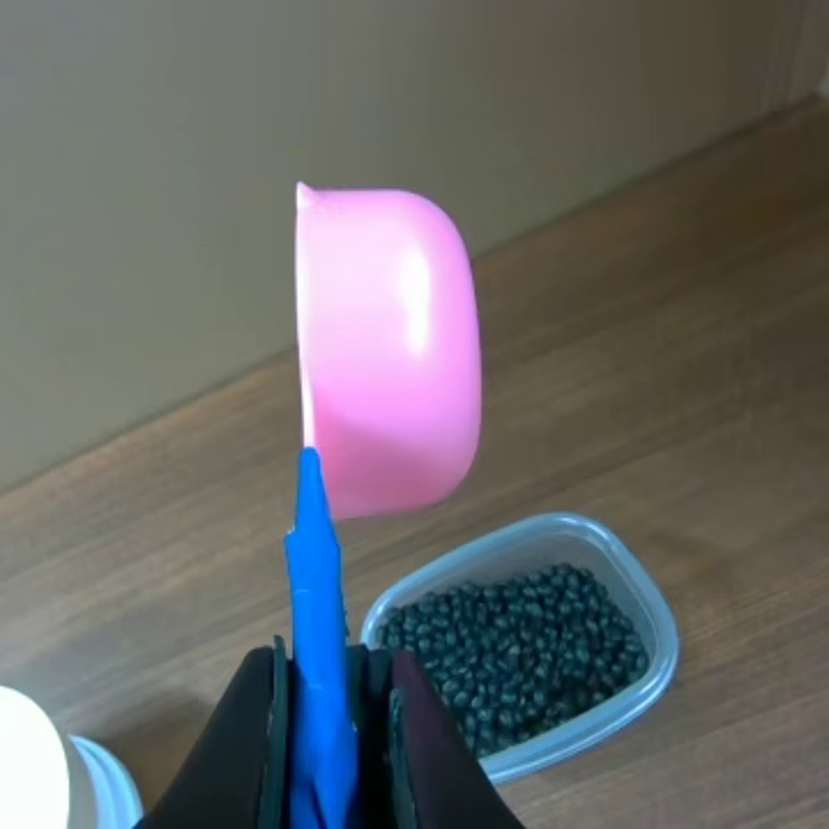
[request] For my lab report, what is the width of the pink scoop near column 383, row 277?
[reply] 3.3 cm.
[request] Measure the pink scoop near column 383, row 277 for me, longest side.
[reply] 6.1 cm.
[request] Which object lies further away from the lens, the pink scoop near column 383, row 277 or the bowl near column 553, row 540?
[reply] The bowl.
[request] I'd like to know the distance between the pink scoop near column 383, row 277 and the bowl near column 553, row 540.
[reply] 33.6 cm.
